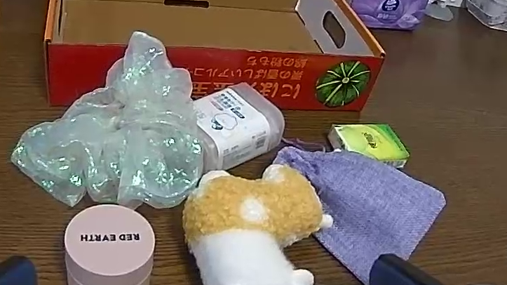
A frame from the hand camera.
If the pink jar and the yellow-and-white plush toy swapped places, which one would move rightward in the picture, the pink jar or the yellow-and-white plush toy? The pink jar
If a detector's box for the yellow-and-white plush toy landed squarely on the pink jar, is the box displaced to the left or right of where it belongs? Left
